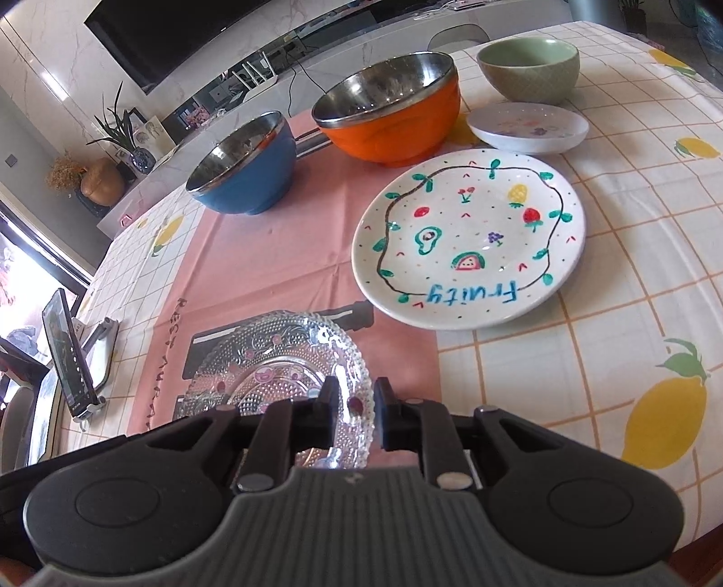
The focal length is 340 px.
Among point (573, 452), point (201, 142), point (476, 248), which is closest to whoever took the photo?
point (573, 452)

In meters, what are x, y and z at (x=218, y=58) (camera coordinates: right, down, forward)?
(-0.693, -1.240, 1.266)

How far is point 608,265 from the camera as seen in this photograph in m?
0.14

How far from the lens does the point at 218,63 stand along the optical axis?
4.229 feet

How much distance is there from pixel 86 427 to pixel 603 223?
0.53 m

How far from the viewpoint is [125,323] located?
0.37 metres

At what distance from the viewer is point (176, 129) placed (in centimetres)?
158.6

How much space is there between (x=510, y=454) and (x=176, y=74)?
202.1cm

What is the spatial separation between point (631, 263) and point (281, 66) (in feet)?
5.61

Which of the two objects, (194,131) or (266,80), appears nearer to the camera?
(266,80)

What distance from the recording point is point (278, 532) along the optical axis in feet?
0.14

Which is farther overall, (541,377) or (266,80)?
(266,80)

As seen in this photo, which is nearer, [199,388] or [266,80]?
[199,388]

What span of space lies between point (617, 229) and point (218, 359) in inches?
9.83

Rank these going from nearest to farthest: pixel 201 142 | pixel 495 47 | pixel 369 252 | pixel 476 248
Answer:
pixel 476 248 → pixel 369 252 → pixel 495 47 → pixel 201 142

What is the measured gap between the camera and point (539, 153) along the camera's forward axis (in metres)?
0.18

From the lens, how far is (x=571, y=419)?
0.12 m

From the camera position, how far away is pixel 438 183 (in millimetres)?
220

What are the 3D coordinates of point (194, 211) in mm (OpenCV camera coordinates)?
(-236, -137, 442)

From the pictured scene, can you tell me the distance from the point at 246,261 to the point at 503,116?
9.97 inches

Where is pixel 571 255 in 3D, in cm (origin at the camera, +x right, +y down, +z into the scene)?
(10.5, -2.4, 14.0)

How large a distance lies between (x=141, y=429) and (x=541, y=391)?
0.980ft

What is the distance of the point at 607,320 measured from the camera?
128 millimetres
